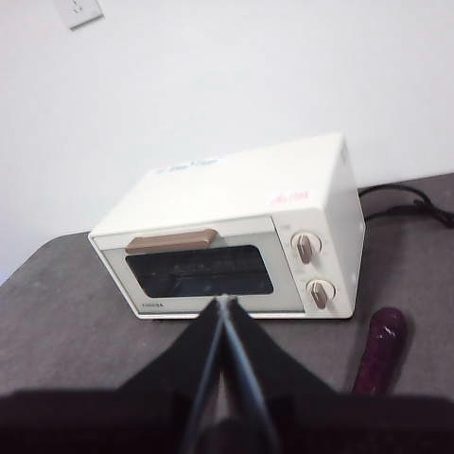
Distance from the fingertips to the oven located at column 229, row 247: 43.2 cm.
Getting the TCP in line with the eggplant located at column 381, row 355 takes 17.9 cm to the right and 24.6 cm down.
To be level with the eggplant located at column 381, row 355, the gripper must still advance 29.0 cm.
